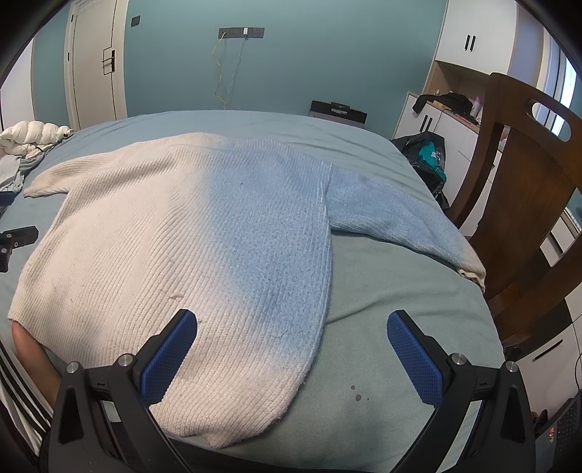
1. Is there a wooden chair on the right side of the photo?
Yes, a wooden chair is visible on the right side.
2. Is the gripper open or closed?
The gripper is open.
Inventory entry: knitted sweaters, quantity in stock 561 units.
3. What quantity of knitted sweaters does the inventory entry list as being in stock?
561 units.
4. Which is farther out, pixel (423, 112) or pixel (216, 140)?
pixel (423, 112)
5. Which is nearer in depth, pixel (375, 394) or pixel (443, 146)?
pixel (375, 394)
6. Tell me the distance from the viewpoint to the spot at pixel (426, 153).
0.916 m
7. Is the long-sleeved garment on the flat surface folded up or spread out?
Spread out.
